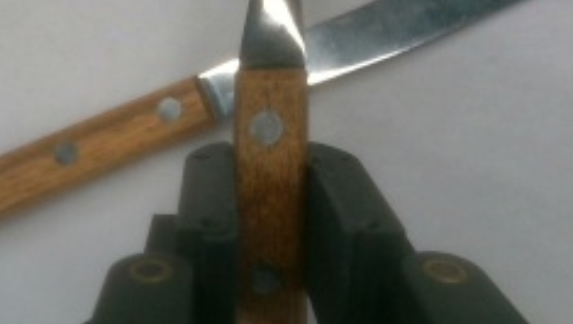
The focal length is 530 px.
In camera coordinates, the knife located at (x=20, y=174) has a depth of 123 mm.
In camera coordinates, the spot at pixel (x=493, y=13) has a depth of 141 mm.
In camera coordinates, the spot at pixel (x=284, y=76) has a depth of 84 mm.
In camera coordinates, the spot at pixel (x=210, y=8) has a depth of 141 mm.
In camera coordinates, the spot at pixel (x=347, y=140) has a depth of 137 mm.
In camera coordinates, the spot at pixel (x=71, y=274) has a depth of 131 mm.
